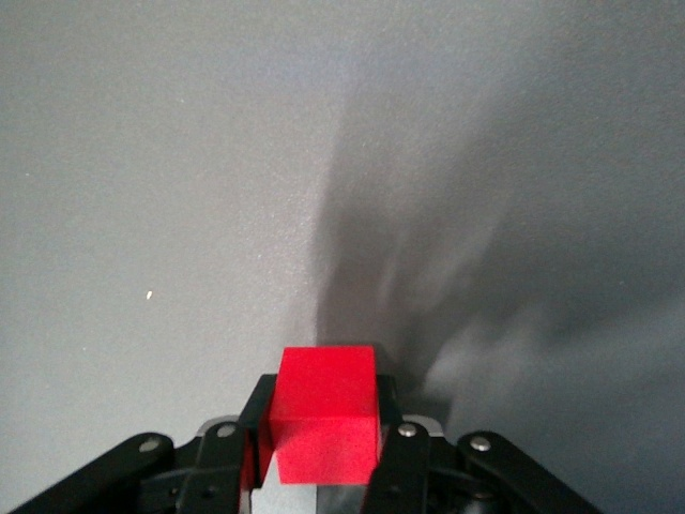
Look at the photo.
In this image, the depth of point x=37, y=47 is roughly 0.155 m.
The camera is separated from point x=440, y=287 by 0.154 m.
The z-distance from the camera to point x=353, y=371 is 0.144 m.
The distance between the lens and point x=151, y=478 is 0.104 m.
